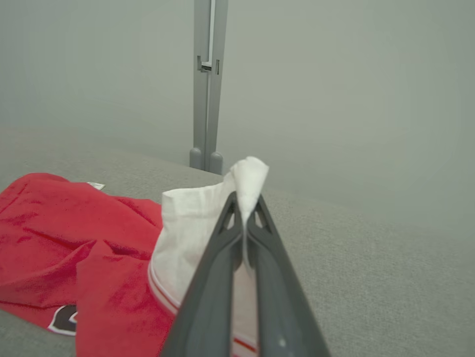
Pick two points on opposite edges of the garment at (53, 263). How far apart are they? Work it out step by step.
Physical size ≈ 14.7 cm
Endpoints: (37, 324), (75, 183)
Size in the image = sqrt((75 - 37)^2 + (324 - 183)^2) = 146 px
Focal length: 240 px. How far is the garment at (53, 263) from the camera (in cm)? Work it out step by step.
Depth = focal length * physical size / size in the image = 240 * 14.7 / 146 = 24.2 cm
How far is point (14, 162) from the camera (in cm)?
38.1
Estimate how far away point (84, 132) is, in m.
0.830
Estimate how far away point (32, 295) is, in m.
0.203
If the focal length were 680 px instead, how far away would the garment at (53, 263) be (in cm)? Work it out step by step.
Depth = focal length * physical size / size in the image = 680 * 14.7 / 146 = 68.5 cm
